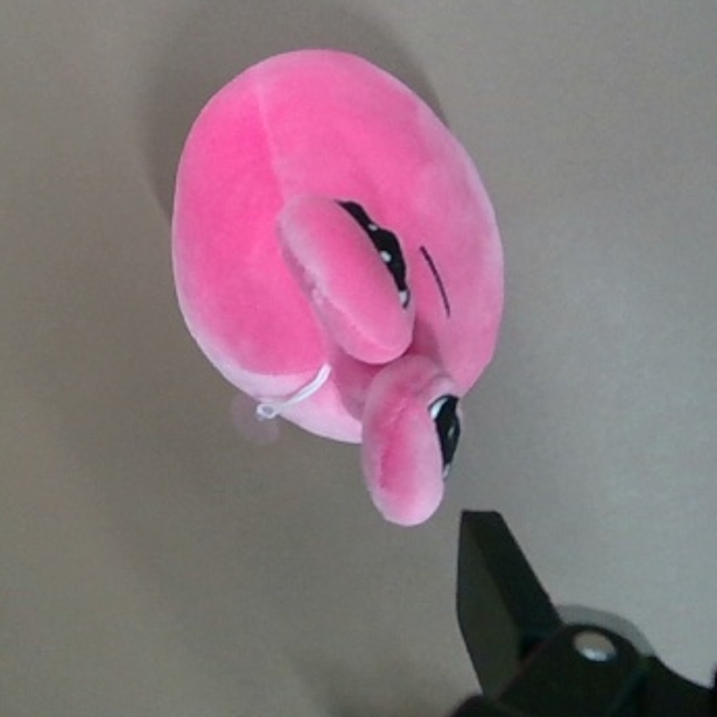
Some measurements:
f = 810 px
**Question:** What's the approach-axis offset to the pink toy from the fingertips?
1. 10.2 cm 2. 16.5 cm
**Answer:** 1

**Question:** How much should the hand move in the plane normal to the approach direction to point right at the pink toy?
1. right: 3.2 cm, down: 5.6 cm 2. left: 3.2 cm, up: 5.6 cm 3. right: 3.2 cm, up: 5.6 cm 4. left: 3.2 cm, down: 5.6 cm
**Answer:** 3

